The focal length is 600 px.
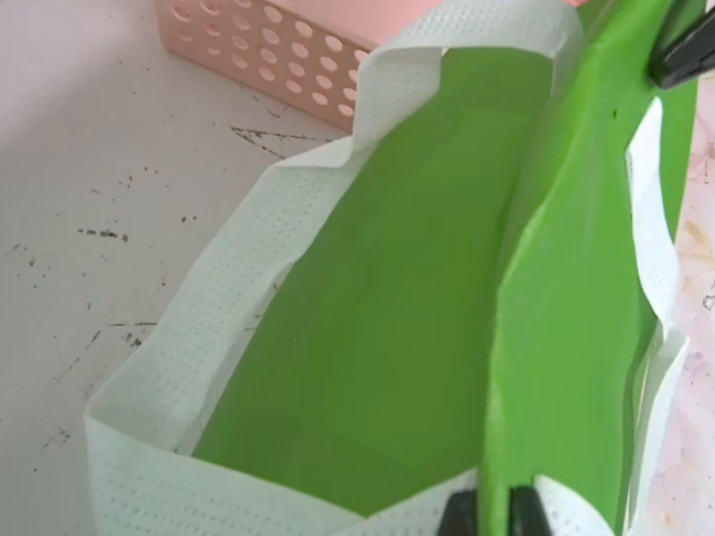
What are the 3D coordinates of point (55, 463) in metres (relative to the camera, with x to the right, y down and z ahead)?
(-0.112, 0.069, 0.278)

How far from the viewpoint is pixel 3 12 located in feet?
1.103

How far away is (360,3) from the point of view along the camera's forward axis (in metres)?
0.382

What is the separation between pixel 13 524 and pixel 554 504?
0.777 ft

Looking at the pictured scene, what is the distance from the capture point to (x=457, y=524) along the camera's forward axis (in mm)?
88

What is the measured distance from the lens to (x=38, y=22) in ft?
1.108

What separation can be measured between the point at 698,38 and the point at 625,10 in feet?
0.084

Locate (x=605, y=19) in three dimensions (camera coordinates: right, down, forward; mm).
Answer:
(59, -56, 130)

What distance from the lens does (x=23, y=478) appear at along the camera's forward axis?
275mm

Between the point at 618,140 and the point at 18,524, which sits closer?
the point at 618,140

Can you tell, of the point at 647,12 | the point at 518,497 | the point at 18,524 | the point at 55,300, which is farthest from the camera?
the point at 55,300

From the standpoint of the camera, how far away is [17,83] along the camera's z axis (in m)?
0.326

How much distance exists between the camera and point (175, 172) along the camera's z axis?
12.81 inches

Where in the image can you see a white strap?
[200,525]

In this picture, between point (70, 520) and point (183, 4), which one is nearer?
point (70, 520)

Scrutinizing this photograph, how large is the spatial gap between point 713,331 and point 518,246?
333mm

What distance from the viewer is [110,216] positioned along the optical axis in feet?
1.026
